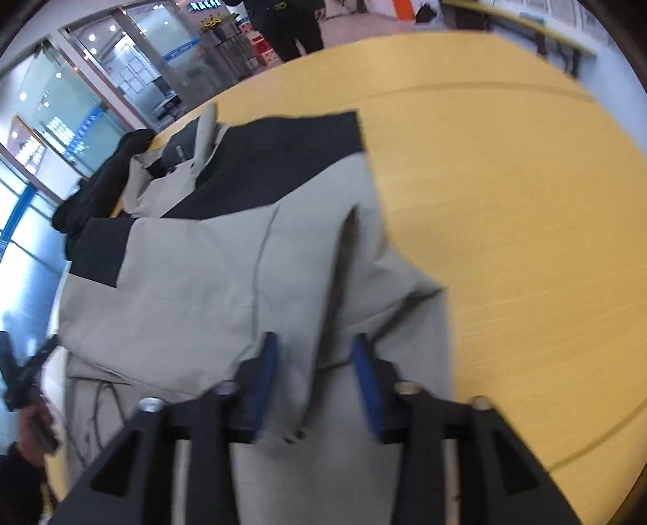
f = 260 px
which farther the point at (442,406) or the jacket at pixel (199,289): the jacket at pixel (199,289)
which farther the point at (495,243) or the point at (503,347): the point at (495,243)
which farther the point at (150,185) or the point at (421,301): the point at (150,185)
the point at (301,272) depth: 15 centimeters
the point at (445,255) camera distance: 15 centimeters
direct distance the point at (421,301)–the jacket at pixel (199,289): 15 centimeters
